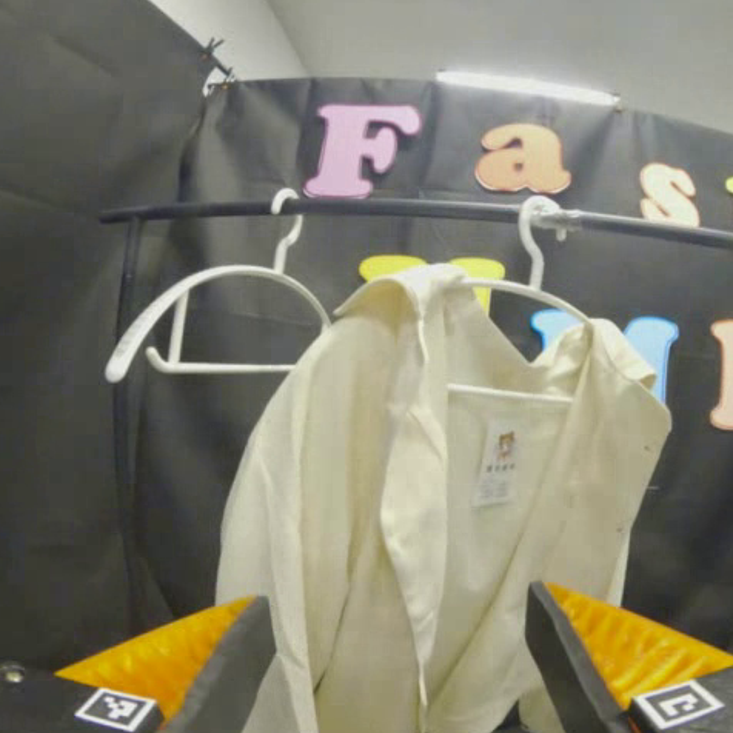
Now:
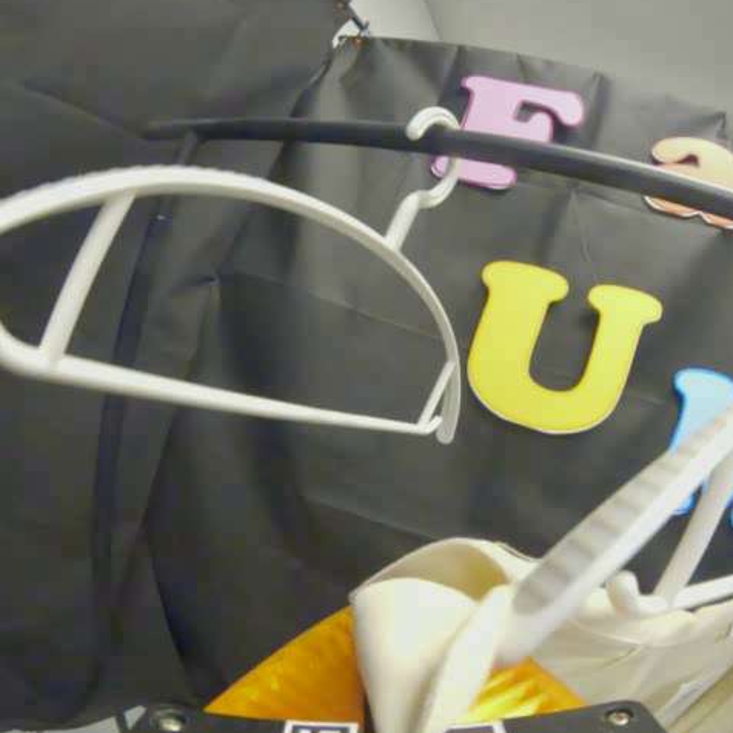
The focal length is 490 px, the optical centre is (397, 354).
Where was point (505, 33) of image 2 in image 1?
[358, 46]
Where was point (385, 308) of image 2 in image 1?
[287, 312]
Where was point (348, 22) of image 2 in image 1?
[214, 70]
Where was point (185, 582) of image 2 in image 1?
[185, 568]
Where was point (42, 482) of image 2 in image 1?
[50, 505]
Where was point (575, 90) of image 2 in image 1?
[411, 103]
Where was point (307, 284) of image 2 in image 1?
[222, 305]
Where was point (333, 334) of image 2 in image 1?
[253, 341]
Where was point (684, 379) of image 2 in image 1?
[539, 319]
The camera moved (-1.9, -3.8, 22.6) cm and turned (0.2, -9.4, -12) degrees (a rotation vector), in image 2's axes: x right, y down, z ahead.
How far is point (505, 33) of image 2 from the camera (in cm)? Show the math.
Match in image 1: (358, 46)
Lens distortion: too large to triangulate
Depth by eye: about 198.1 cm
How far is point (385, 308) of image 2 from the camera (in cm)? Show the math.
Match in image 1: (287, 312)
Lens distortion: small
With the camera's turn undone = (287, 312) rotated by (-0.2, 9.4, 12) degrees = (379, 301)
Shift in y = 301 - 308 = -7 px, too small to triangulate
Depth by eye: about 80.5 cm
